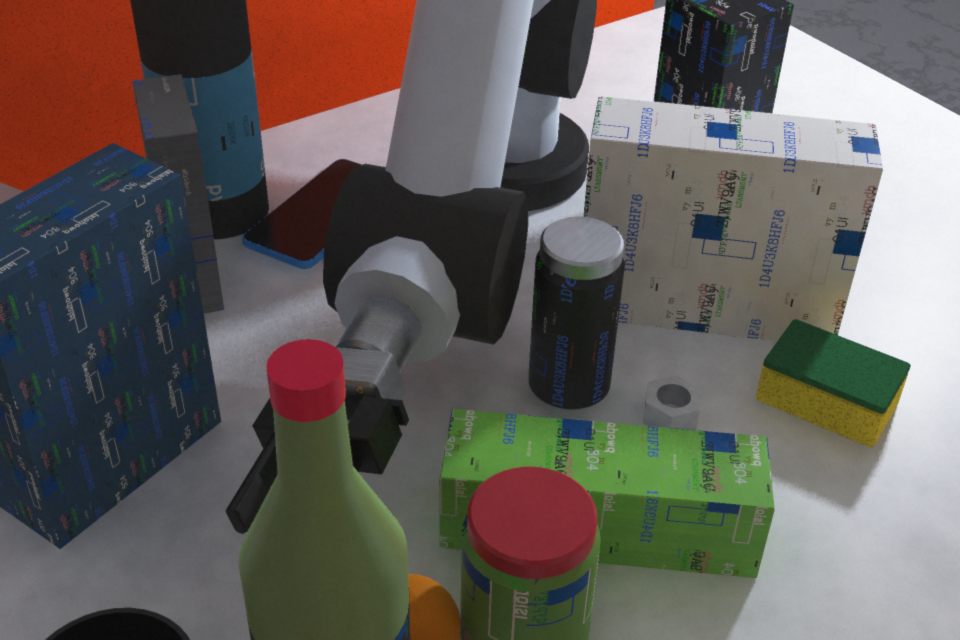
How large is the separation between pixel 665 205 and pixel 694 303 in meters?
0.09

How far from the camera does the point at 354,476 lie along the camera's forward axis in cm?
51.9

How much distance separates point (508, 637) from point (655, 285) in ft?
1.15

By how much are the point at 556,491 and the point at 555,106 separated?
48.0 cm

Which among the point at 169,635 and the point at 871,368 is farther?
the point at 871,368

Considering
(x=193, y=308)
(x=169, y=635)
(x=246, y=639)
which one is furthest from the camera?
(x=193, y=308)

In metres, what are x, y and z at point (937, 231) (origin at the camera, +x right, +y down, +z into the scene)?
(0.404, -0.078, 1.075)

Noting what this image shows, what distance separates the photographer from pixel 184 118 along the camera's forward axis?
88.0 cm

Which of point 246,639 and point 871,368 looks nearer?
point 246,639

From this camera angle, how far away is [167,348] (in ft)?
2.60

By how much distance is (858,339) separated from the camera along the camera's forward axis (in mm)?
960

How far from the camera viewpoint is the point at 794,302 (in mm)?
928

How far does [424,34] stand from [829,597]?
0.46 meters

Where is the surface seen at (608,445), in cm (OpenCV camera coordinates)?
(8.1, 8.0, 77.2)

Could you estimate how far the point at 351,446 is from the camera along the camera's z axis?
0.71 m

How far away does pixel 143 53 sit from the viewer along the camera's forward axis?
95.0 centimetres

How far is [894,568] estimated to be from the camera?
0.79 m
